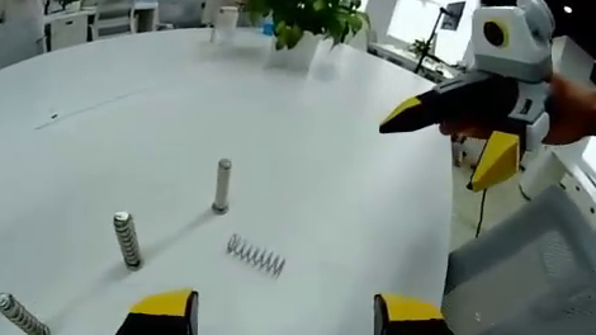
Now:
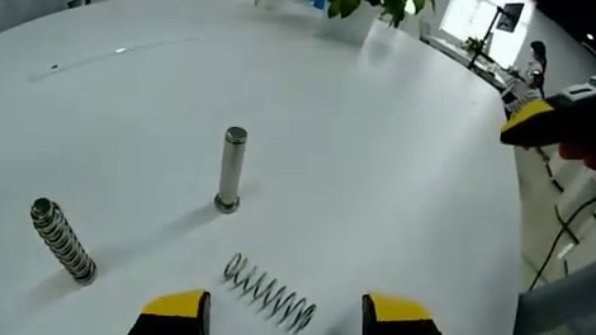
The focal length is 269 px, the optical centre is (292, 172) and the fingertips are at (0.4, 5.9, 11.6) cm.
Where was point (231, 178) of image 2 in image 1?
[223, 191]
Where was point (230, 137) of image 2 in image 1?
[221, 166]
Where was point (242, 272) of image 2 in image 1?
[239, 245]
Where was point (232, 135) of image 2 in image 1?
[223, 164]
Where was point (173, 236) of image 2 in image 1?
[187, 232]
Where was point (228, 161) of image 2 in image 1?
[221, 181]
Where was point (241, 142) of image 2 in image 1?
[228, 167]
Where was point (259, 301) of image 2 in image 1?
[251, 260]
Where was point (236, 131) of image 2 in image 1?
[225, 161]
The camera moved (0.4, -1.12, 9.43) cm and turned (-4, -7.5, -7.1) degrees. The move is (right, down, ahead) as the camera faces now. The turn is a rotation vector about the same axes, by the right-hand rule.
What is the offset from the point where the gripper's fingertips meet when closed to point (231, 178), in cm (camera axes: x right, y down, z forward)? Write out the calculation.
Match in image 1: (223, 191)
Lens distortion: small
Corrected for the turn = (223, 191) rotated by (4, 7.5, 7.1) degrees = (259, 166)
Shift in x = 259 - 231 = 28 px
Pixels from centre = 259 - 292 = -33 px
Depth = (focal length * move right - pixels from centre * move ahead) / shift = (269 * 0.4 - (-33) * 9.43) / 28 = (107.6 - (-311.19)) / 28 = 418.79 / 28 = 15.0 cm
Right of the camera = (x - centre x) * depth / focal length = (231 - 292) * 15.0 / 269 = -3.4 cm
Down from the camera = (y - centre y) * depth / focal length = (178 - 172) * 15.0 / 269 = 0.3 cm
Offset = (right, down, depth) - fingertips = (-3.4, 0.3, 15.0) - (0.4, 5.9, 11.6) = (-3.8, -5.6, 3.4) cm
Between the fingers? no
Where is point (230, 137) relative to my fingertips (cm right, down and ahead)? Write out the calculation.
Match in image 1: (221, 166)
Lens distortion: small
Corrected for the turn = (221, 166) rotated by (4, 7.5, 7.1) degrees = (260, 141)
Shift in x = 260 - 230 = 30 px
Pixels from centre = 260 - 292 = -32 px
Depth = (focal length * move right - pixels from centre * move ahead) / shift = (269 * 0.4 - (-32) * 9.43) / 30 = (107.6 - (-301.76)) / 30 = 409.36 / 30 = 13.6 cm
Right of the camera = (x - centre x) * depth / focal length = (230 - 292) * 13.6 / 269 = -3.1 cm
Down from the camera = (y - centre y) * depth / focal length = (137 - 172) * 13.6 / 269 = -1.8 cm
Offset = (right, down, depth) - fingertips = (-3.1, -1.8, 13.6) - (0.4, 5.9, 11.6) = (-3.5, -7.7, 2.0) cm
Between the fingers? no
